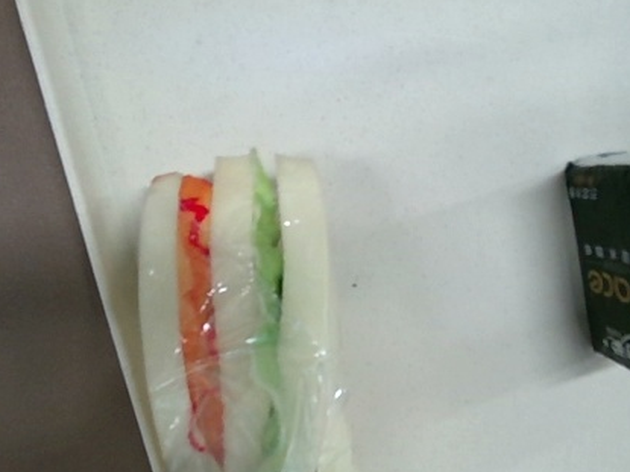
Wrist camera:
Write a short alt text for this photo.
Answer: A sandwich in clear plastic wrap on a white surface, with part of a dark printed box at the right edge.
I want to know how far the surface at (x=53, y=301) is from the camera. Answer in inches. A rough figure will do.
Answer: about 8 in
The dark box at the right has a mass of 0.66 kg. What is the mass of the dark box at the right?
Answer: The dark box at the right has a mass of 0.66 kg.
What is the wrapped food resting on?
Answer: The wrapped sandwich is resting on a white surface.
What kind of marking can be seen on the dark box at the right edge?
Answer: The dark box has gold and white lettering on it.
Find the depth of the sandwich at pixel (x=237, y=348). Answer in inches. A rough figure will do.
Answer: about 5 in
